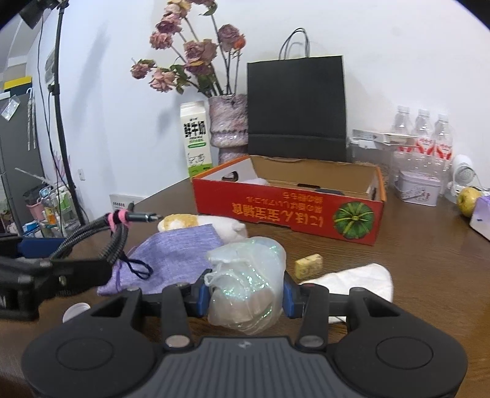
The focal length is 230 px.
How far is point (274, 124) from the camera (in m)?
0.527
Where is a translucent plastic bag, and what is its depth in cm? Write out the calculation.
Position in the image: (245, 285)
Endpoints: (205, 282), (283, 287)
Span in the image = √((283 - 205)² + (287 - 282)²) = 78 px
True span ≈ 4.0 cm
Depth = focal length · true span / span in the image = 230 · 4.0 / 78 = 11.8 cm
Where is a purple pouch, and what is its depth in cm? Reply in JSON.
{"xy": [180, 257], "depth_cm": 23.0}
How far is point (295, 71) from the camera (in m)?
0.446
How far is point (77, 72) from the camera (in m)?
0.905
